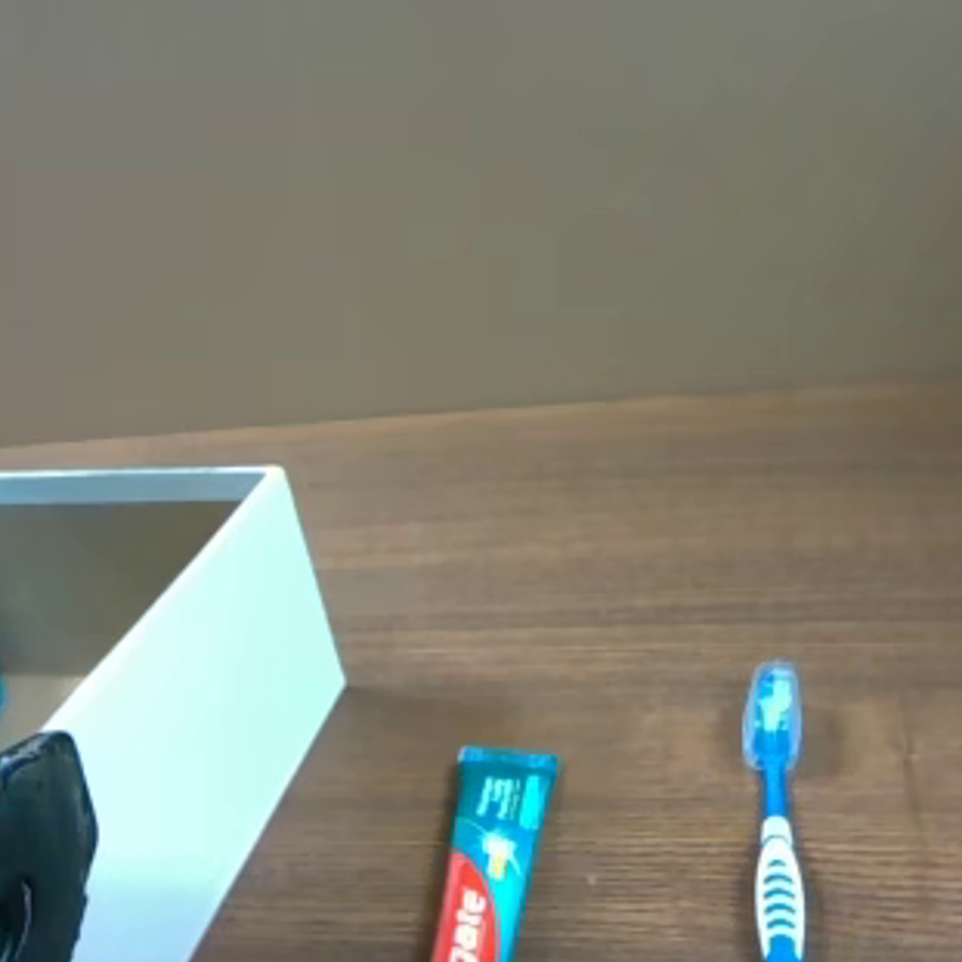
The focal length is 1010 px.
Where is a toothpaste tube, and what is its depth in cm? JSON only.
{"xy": [505, 777], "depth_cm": 33.6}
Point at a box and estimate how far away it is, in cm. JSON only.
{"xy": [128, 576], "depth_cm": 38.7}
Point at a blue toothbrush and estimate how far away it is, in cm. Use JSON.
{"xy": [774, 685], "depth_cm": 34.4}
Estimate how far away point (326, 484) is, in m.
0.572
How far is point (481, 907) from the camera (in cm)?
28.2
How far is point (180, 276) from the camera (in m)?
0.615
